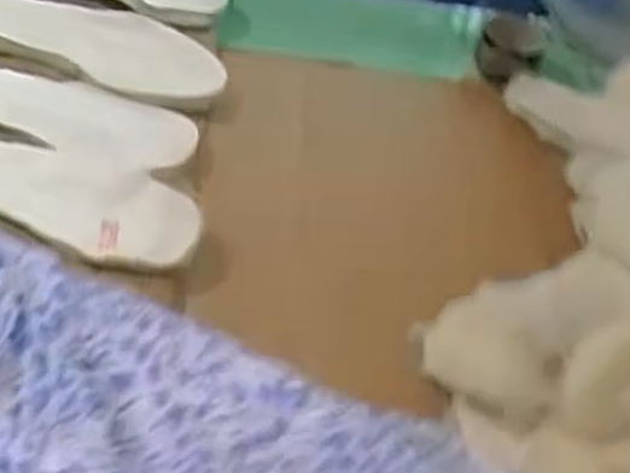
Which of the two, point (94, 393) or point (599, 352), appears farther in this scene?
point (599, 352)

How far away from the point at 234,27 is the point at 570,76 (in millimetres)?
341

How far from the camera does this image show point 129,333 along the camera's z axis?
0.30m

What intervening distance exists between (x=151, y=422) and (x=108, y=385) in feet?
0.07

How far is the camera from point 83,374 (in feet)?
0.94

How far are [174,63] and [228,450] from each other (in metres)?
0.53

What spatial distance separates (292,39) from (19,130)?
37.4 centimetres

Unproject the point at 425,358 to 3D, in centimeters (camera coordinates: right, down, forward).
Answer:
(7.5, 8.7, 64.1)

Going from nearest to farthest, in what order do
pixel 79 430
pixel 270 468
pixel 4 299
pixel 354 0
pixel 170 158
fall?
pixel 4 299 < pixel 79 430 < pixel 270 468 < pixel 170 158 < pixel 354 0

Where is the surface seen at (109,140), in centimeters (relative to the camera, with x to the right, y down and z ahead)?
(-16.9, -7.9, 69.8)

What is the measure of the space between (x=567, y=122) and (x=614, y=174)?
0.10m

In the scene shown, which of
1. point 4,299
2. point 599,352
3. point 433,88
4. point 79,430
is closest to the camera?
point 4,299

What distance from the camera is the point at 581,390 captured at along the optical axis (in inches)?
24.01

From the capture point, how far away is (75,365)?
11.13 inches

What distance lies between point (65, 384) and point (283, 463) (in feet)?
0.29

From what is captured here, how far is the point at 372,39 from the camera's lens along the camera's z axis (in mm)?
979

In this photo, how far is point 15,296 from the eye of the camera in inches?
10.54

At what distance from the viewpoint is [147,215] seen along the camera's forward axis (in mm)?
670

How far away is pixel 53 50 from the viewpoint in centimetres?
76.7

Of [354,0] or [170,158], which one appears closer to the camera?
[170,158]

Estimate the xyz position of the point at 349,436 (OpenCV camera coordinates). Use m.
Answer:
(0.012, 0.076, 0.340)

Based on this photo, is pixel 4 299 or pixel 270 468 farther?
pixel 270 468

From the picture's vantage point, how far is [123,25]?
792 mm
